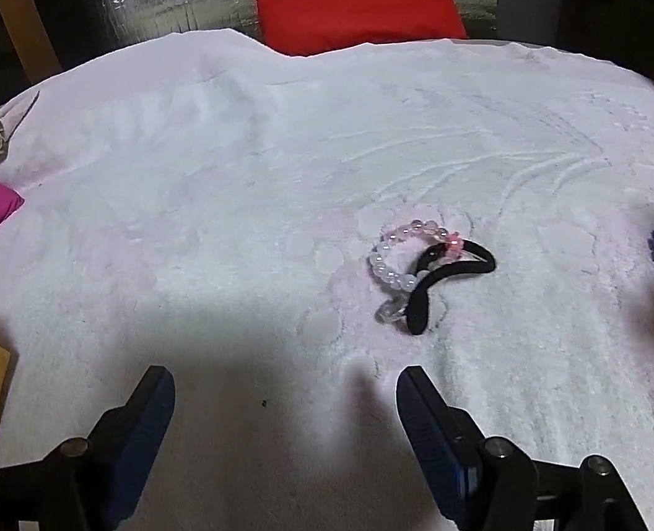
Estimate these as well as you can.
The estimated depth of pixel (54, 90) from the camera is 0.43 meters.
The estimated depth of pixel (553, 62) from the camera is 0.41 meters.
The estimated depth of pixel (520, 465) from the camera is 0.07 meters.
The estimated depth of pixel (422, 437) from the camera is 0.09 meters.
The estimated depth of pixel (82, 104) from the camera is 0.42 meters.
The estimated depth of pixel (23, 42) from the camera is 0.52 meters.
